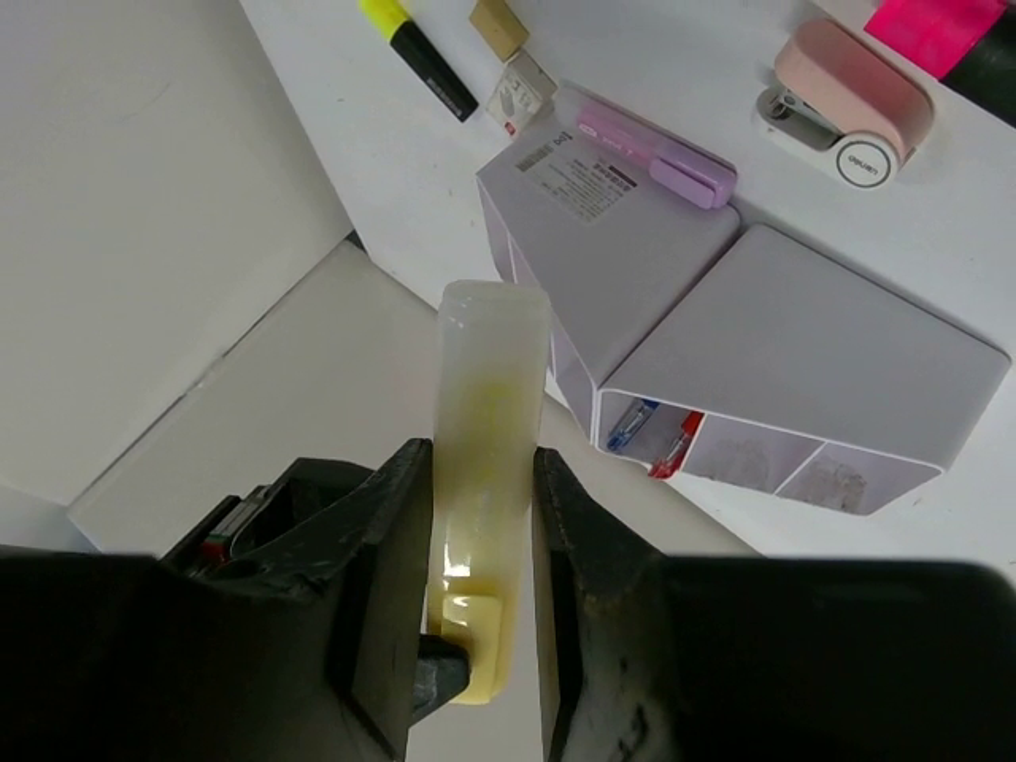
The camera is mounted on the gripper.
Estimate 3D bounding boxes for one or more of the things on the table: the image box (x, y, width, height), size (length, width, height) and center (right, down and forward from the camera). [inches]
- pink stapler: [756, 19, 177, 170], [2.4, 1.4, 1.1], [5.3, -4.3, 9.6] in

